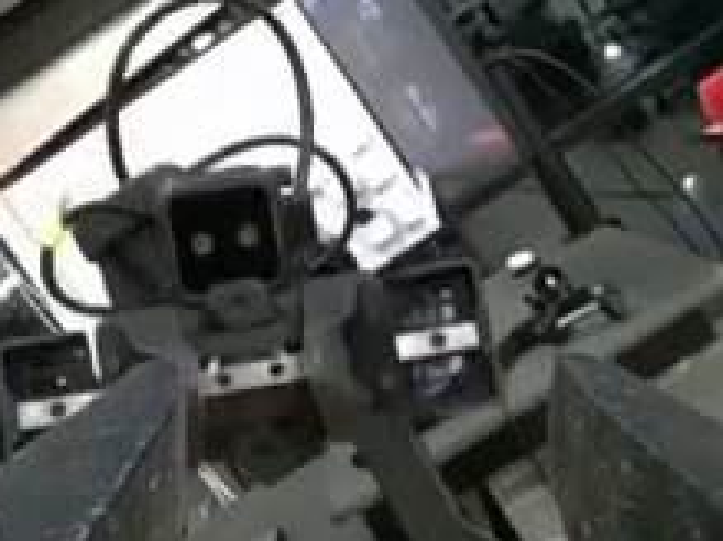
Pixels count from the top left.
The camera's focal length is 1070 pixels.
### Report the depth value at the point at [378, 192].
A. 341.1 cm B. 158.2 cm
A

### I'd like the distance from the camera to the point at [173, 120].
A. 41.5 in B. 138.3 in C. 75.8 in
B

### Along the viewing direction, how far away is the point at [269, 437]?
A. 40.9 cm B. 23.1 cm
A

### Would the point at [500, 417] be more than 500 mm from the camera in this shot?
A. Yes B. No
A

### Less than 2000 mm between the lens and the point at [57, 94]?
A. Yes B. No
B

